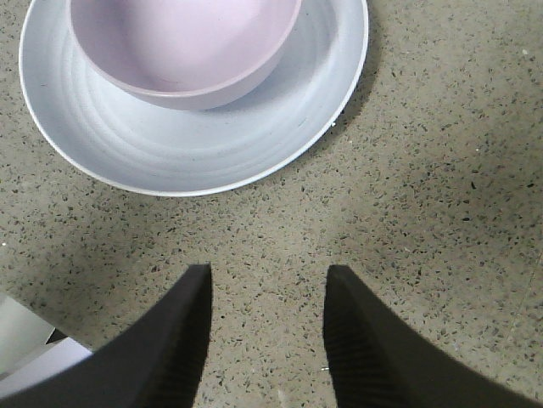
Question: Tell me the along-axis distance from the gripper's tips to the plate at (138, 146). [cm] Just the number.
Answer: 15.6

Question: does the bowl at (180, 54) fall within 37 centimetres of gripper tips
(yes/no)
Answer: yes

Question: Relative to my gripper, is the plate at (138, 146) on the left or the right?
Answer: left

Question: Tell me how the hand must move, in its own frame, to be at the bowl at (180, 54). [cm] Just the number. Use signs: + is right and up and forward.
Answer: [-6.0, 5.6, 19.7]

